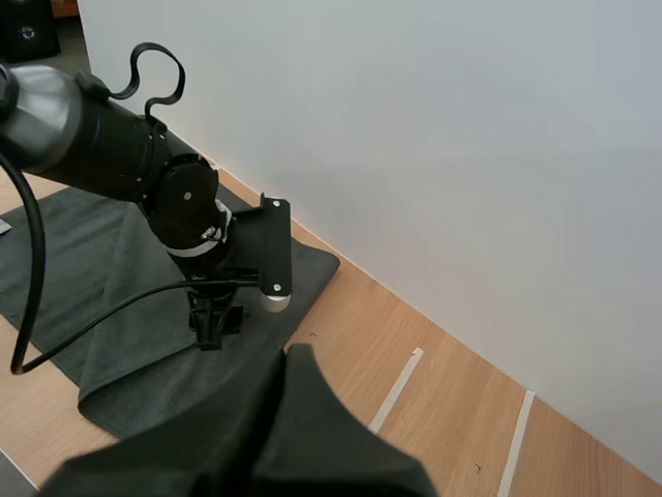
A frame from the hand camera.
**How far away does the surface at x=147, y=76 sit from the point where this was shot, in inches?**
26.8

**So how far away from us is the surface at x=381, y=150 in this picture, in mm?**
502

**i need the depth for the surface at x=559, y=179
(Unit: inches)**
15.9

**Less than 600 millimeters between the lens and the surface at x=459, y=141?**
yes

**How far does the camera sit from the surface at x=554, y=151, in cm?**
39.2

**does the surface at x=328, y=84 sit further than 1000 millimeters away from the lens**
no

